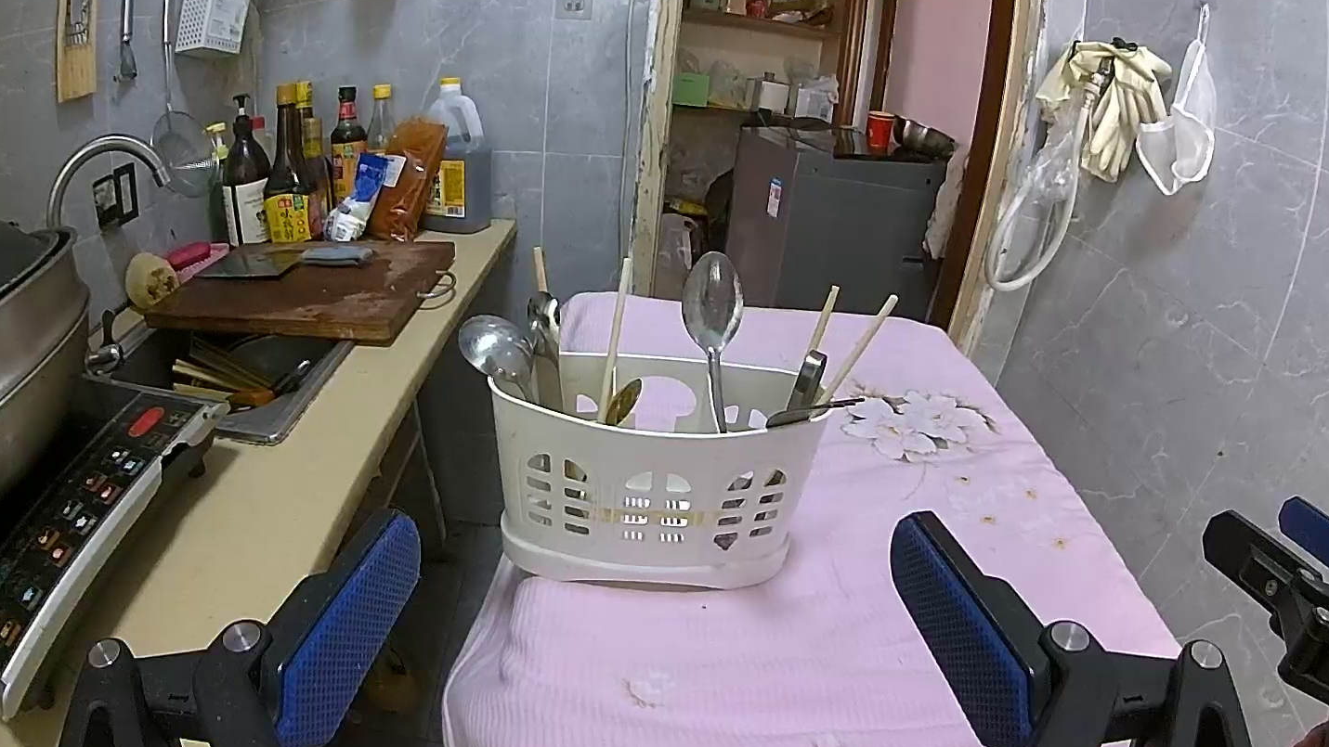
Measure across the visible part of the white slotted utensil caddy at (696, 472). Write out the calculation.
True size ≈ 17.0 cm
Edges: (500, 462), (806, 478)
Apparent size = √((806 - 500)² + (478 - 462)²) = 306 px
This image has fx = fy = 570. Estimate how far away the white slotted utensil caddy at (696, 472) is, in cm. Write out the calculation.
Distance from the camera = focal length · true size / apparent size = 570 · 17.0 / 306 = 31.7 cm
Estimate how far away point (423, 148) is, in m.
0.781
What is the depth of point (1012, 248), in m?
1.001
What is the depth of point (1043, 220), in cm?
94.4
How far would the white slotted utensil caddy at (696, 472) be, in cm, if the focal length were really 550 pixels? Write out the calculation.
Distance from the camera = focal length · true size / apparent size = 550 · 17.0 / 306 = 30.6 cm
